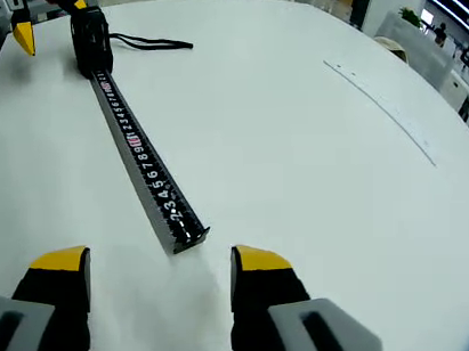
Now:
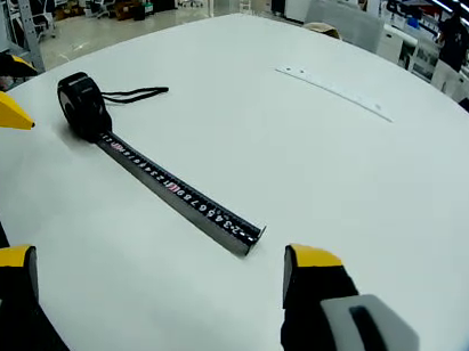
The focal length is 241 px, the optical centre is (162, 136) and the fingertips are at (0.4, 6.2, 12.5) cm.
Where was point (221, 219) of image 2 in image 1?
[166, 196]
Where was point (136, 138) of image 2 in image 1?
[131, 84]
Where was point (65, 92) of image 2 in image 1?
[73, 22]
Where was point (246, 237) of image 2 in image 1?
[184, 231]
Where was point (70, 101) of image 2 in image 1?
[75, 32]
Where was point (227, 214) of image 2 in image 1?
[175, 193]
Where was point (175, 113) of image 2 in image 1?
[186, 72]
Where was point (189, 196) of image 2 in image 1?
[146, 157]
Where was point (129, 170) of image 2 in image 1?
[104, 111]
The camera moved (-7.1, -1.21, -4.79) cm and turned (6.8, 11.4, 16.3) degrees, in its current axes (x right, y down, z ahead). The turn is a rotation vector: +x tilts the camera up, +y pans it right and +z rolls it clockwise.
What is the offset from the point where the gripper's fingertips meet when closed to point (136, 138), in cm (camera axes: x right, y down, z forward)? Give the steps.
Match in image 1: (131, 84)
Lens distortion: small
With the camera's turn undone = (131, 84) rotated by (-6.8, -11.4, -16.3) degrees = (72, 129)
Parallax in x = 72 - 136 = -64 px
Pixels from centre = 72 - 162 = -90 px
Depth = (focal length * move right - pixels from centre * move ahead) / parallax = (241 * (-7.1) - (-90) * (-4.79)) / (-64) = (-1711.1 - 431.1) / (-64) = -2142.2 / (-64) = 33.5 cm
Right of the camera = (x - centre x) * depth / focal length = (136 - 162) * 33.5 / 241 = -3.6 cm
Down from the camera = (y - centre y) * depth / focal length = (138 - 136) * 33.5 / 241 = 0.3 cm
From the fingertips = (right, down, depth) - fingertips = (-3.6, 0.3, 33.5) - (0.4, 6.2, 12.5) = (-4.0, -5.9, 21.0) cm
Between the fingers? no
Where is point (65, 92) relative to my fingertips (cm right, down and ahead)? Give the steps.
Match in image 1: (73, 22)
Lens distortion: too large to triangulate
Depth by eye ≈ 30.7 cm
Right of the camera ≈ -13.3 cm
Down from the camera ≈ -6.0 cm
From the fingertips = (right, down, depth) - fingertips = (-13.3, -6.0, 30.7) - (0.4, 6.2, 12.5) = (-13.7, -12.2, 18.2) cm
Between the fingers? no
